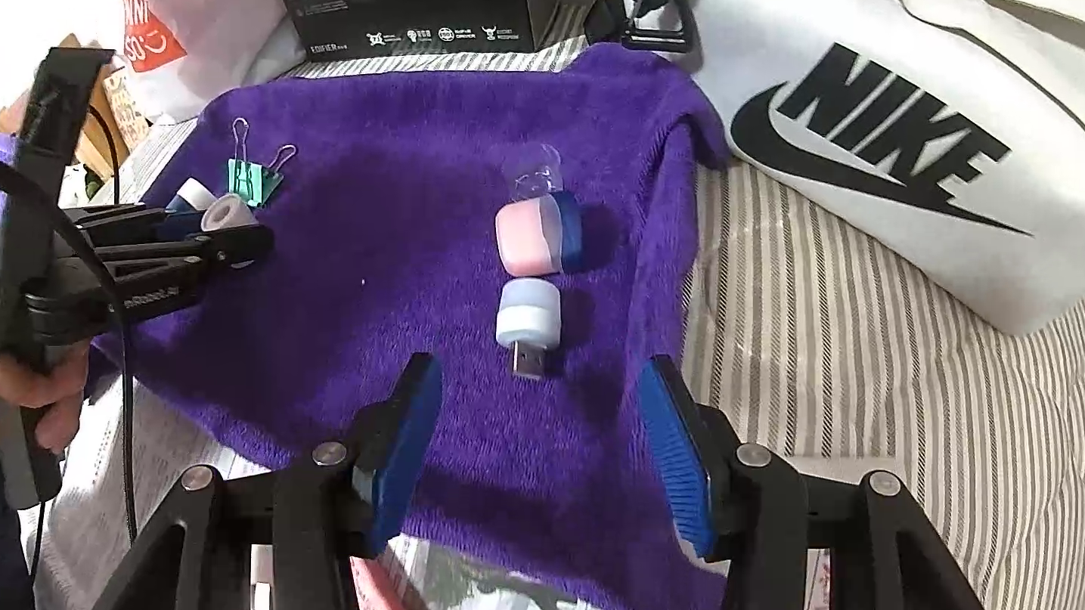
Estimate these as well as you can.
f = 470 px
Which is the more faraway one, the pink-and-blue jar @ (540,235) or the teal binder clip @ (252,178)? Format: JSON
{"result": "teal binder clip"}
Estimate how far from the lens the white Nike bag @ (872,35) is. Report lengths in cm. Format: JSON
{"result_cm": 12.5}
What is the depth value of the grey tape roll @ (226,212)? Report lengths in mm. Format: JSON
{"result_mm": 212}
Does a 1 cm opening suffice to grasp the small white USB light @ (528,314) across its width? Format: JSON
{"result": false}
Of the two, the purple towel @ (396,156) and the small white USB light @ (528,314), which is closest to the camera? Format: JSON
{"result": "small white USB light"}
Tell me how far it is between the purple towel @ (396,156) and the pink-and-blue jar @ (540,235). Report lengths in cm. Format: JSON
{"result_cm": 11.6}
